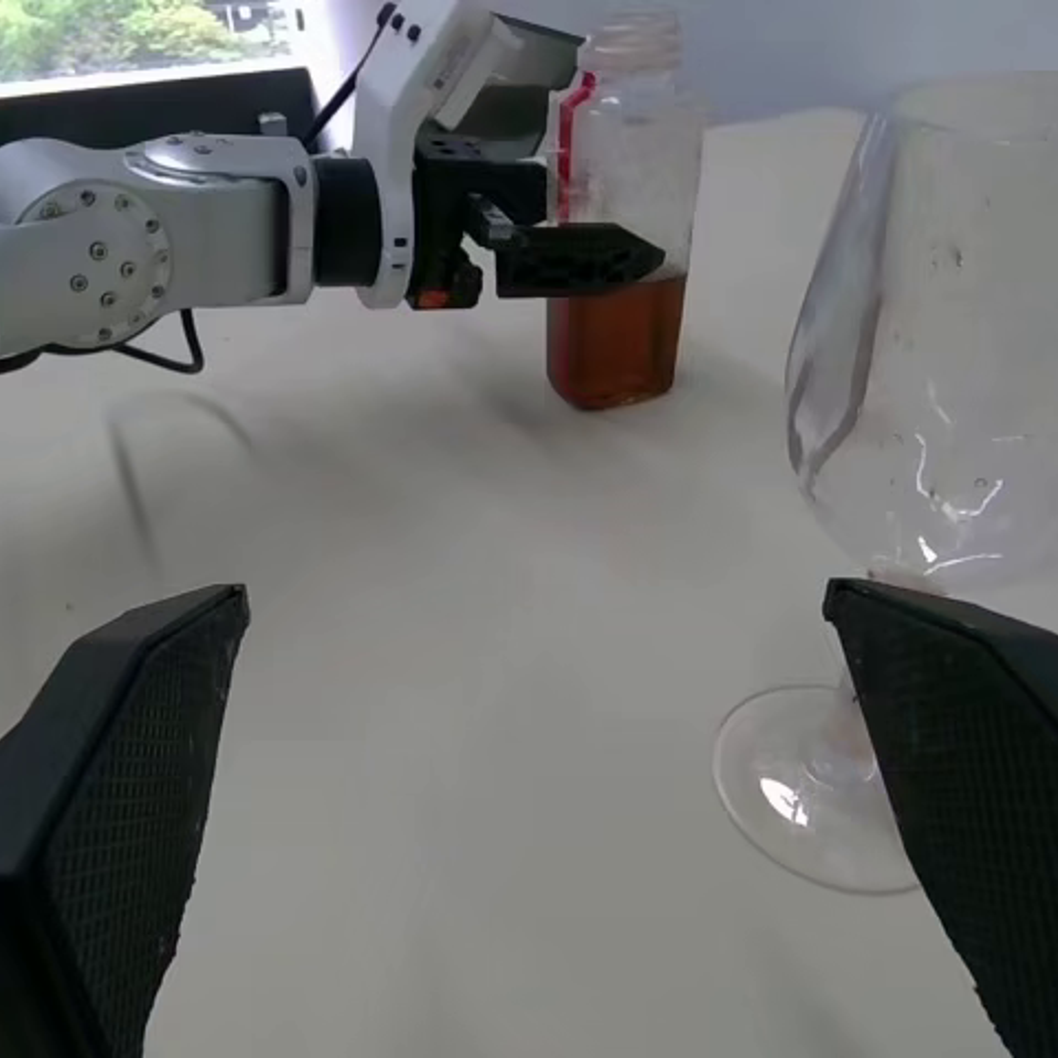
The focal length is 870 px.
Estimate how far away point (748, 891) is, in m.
0.214
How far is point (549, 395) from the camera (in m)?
0.412
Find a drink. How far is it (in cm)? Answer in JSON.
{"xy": [611, 342], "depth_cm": 38.3}
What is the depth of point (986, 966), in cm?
7.4
